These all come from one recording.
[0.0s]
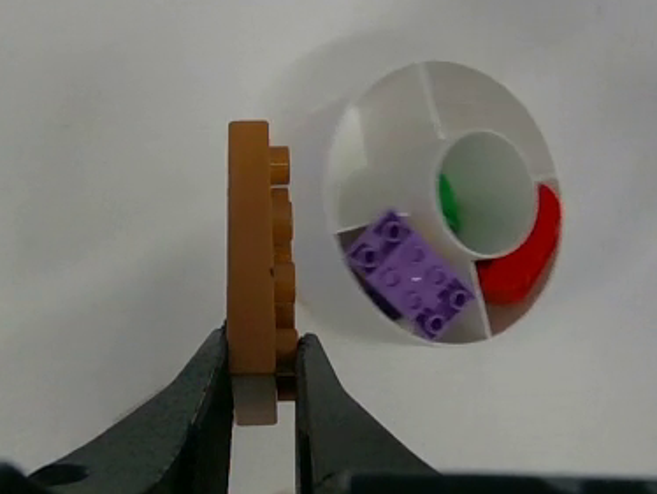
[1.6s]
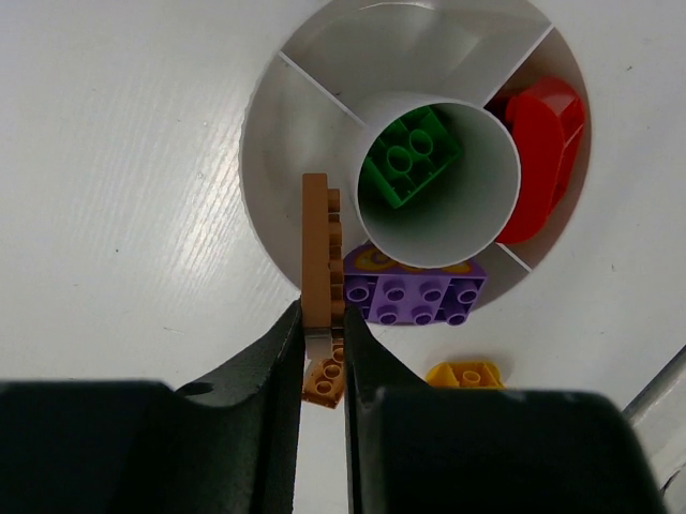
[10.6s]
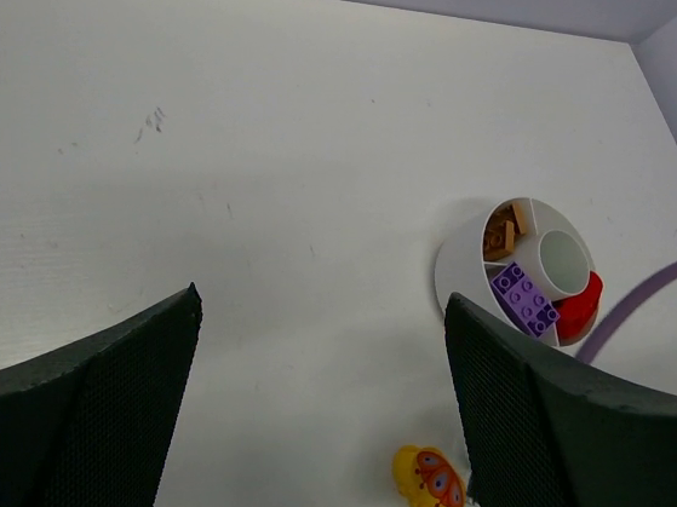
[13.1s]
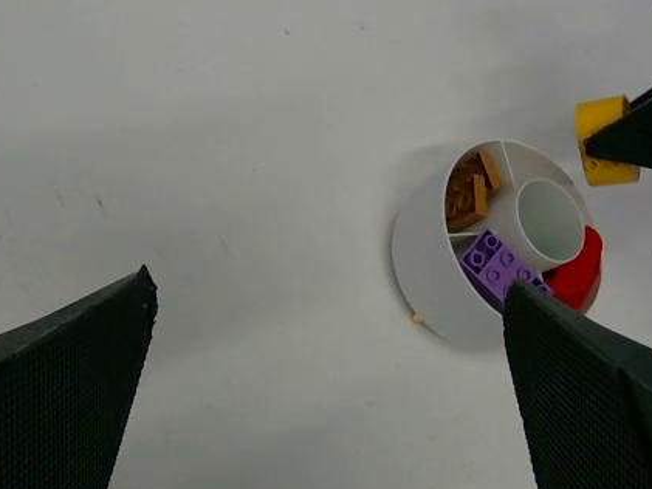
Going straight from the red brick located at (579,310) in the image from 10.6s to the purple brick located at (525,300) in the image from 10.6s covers 5.9 centimeters.
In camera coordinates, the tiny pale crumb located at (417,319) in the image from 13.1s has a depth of 47.7 centimeters.
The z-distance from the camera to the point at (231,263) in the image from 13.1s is 43.4 centimeters.
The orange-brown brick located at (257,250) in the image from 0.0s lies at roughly 14.1 centimeters from the camera.
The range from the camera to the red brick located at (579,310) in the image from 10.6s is 42.5 centimeters.
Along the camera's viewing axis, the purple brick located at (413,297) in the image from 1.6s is 18.3 centimeters out.
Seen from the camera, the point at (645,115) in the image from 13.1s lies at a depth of 37.7 centimeters.
